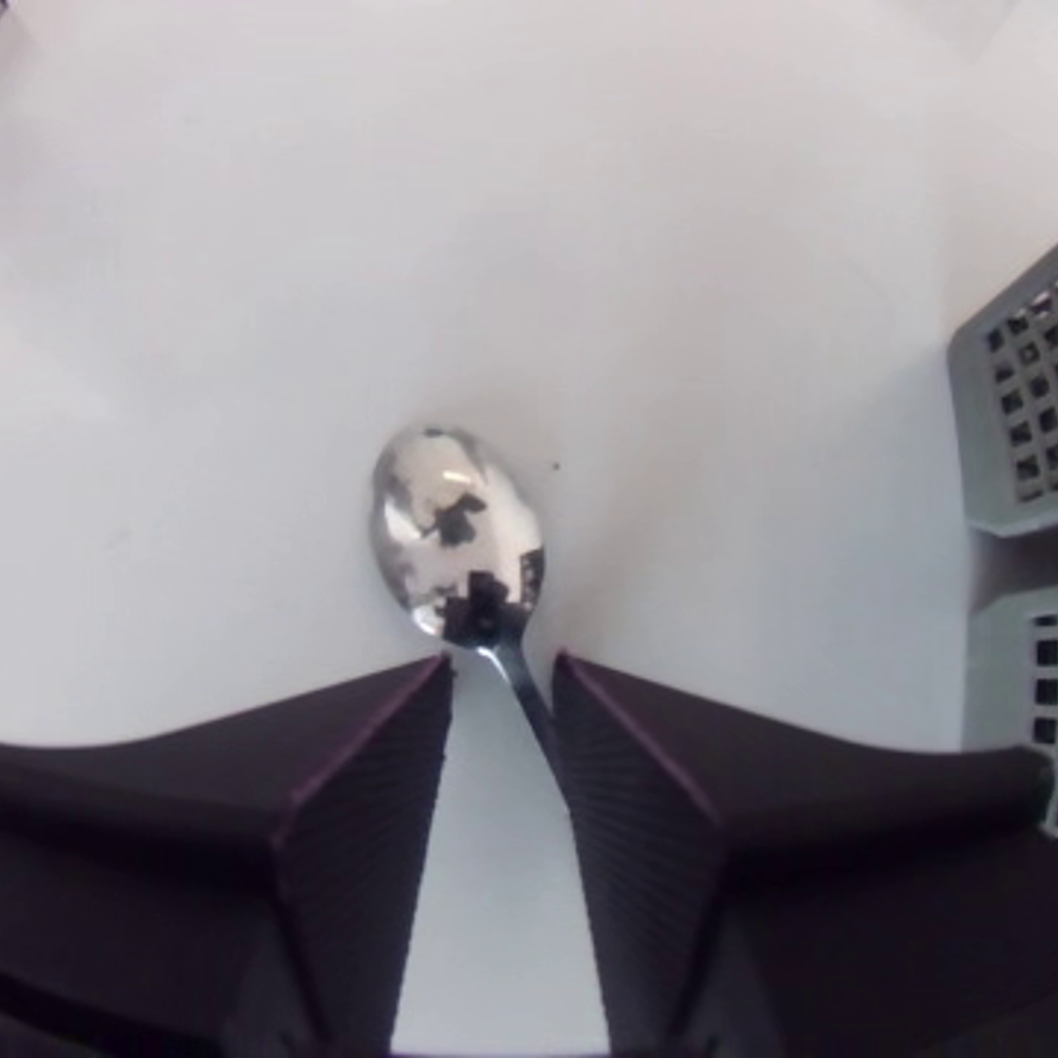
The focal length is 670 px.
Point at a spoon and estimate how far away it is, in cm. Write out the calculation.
Position in the image: (456, 542)
Edge pixels: (398, 599), (539, 592)
Size in the image = √((539 - 398)² + (599 - 592)²) = 141 px
True size ≈ 2.4 cm
Depth = focal length × true size / size in the image = 670 × 2.4 / 141 = 11.4 cm
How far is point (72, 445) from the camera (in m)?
0.127
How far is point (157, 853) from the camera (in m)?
0.035
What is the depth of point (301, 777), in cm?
4.8
